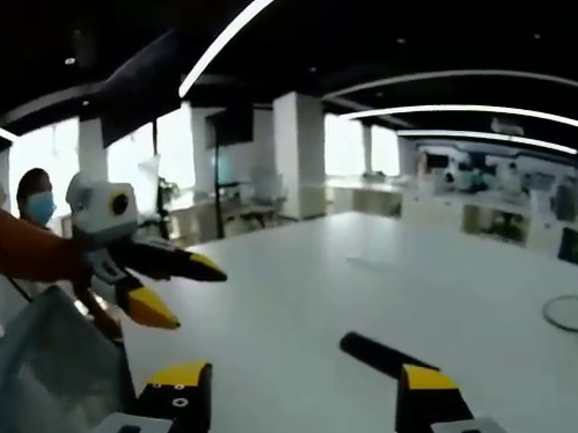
How far is pixel (278, 180) beyond pixel (187, 230) as seen from the camera, in feet?

Approximately 4.9 feet.

Depth check: is pixel (401, 166) in front of the remote control at (383, 358) from the camera's point of view?

No.

Compared with pixel (472, 149), is pixel (352, 151) closer to the camera?

No.

How far is pixel (414, 334) from me, looking through this camera, in feet?

Approximately 1.0 feet.

What distance separates pixel (469, 212) from the camera, in feet?

Approximately 7.5 feet.

What's the straight distance from the remote control at (383, 358) over to pixel (414, 334), in feet?

Approximately 0.3 feet.

